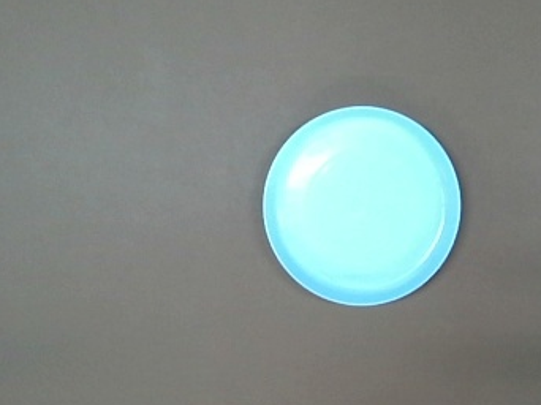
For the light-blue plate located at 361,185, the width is 185 millimetres.
